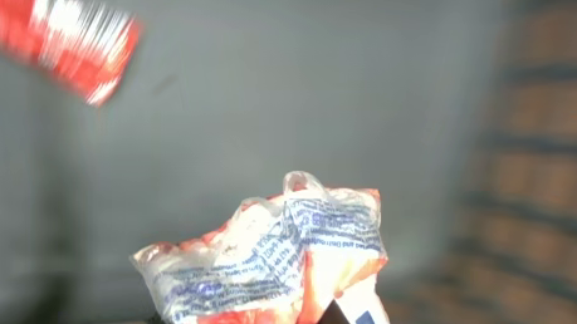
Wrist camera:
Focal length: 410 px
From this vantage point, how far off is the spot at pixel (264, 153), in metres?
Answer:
0.221 m
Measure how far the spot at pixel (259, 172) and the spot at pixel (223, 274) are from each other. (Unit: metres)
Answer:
0.145 m
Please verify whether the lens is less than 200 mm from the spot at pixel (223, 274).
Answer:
yes
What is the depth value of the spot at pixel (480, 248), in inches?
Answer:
9.4 in
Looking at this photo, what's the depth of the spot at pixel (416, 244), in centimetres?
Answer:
26.3 cm
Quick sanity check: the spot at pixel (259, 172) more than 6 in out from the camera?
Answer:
yes
